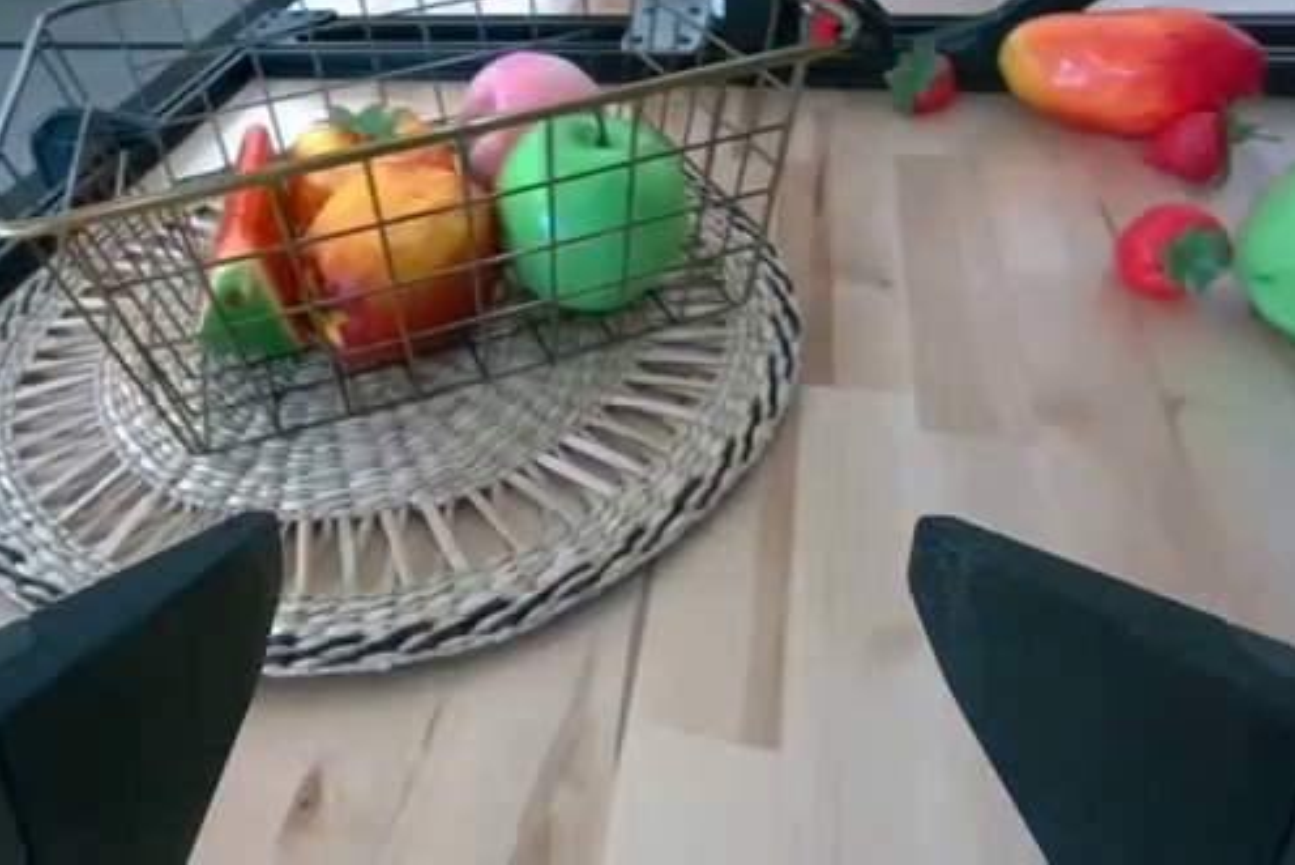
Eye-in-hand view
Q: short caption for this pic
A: Gripper facing a wire basket of fruit
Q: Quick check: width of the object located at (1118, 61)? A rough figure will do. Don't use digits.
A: sixty-six millimetres
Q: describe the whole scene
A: A wire basket sits on a round woven mat, holding a green apple, a pink fruit, a couple of orange-yellow fruits and a red and green wedge. More fruit lies loose to the right, including strawberries, a red-orange mango-like fruit and part of a green one at the edge. Two dark gripper fingers reach in from the bottom corners.
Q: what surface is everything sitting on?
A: It's a light wooden tabletop with visible grain and plank joints.
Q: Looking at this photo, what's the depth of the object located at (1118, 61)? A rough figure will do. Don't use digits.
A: four hundred thirty-one millimetres
